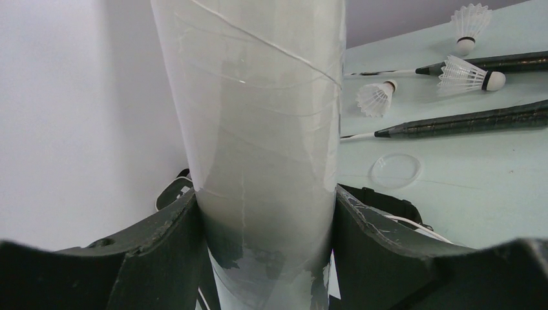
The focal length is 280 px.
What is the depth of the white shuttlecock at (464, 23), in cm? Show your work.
True size ~ 5.8 cm
Edges: (452, 16), (479, 33)
Size in the image = sqrt((479 - 452)**2 + (33 - 16)**2) = 32 px
Distance = focal length * true size / size in the image = 280 * 5.8 / 32 = 50.8 cm
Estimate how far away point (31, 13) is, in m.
0.51
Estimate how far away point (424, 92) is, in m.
0.47
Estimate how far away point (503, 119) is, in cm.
34.3
